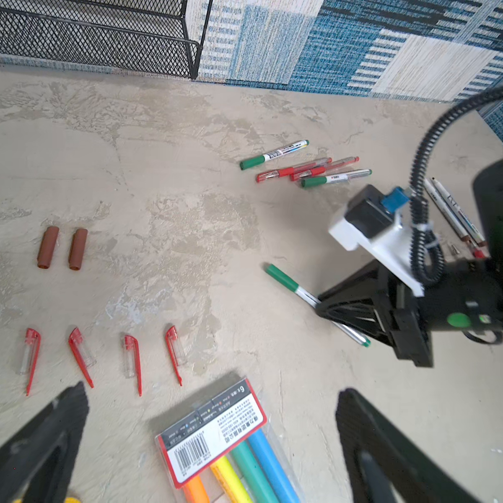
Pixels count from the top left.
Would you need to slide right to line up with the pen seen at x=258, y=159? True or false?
True.
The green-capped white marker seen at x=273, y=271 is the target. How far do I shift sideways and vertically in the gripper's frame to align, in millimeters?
Right 78 mm and down 94 mm.
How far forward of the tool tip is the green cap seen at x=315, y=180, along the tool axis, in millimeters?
357 mm.
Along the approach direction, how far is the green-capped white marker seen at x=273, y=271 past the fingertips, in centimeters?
22.9 cm.
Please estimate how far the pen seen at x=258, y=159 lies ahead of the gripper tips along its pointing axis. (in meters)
0.363 m.
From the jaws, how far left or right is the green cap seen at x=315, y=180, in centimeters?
Right 16.2 cm.
